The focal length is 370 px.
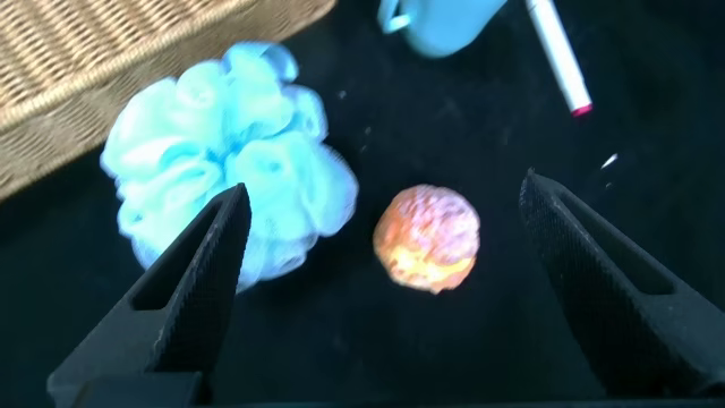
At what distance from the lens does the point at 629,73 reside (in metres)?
0.373

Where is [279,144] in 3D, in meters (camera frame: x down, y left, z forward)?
(-0.030, 0.040, 0.191)

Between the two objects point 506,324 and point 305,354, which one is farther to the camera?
point 506,324

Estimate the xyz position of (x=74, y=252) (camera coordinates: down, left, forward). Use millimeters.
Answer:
(33, 189, 243)

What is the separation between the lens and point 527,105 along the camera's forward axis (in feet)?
1.109

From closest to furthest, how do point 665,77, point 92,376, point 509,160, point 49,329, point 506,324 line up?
point 92,376 < point 49,329 < point 506,324 < point 509,160 < point 665,77

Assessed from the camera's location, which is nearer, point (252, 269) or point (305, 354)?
point (252, 269)

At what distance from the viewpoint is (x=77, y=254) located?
0.243 m

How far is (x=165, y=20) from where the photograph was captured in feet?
0.919

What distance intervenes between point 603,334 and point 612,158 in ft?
1.085

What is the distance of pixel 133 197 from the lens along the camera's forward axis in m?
0.187

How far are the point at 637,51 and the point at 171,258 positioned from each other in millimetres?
482

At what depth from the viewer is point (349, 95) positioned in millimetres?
305

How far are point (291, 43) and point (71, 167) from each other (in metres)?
0.188

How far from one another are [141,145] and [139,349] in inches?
5.18

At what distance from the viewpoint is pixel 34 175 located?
0.243m

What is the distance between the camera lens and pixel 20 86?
251 millimetres

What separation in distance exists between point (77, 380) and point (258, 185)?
0.131 meters

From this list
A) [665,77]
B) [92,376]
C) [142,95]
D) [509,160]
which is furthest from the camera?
[665,77]

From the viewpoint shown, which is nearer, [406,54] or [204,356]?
[204,356]

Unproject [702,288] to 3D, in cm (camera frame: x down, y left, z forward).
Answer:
(8.0, -32.4, 33.8)

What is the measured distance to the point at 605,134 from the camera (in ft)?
1.150

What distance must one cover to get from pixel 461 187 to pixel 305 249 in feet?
0.516
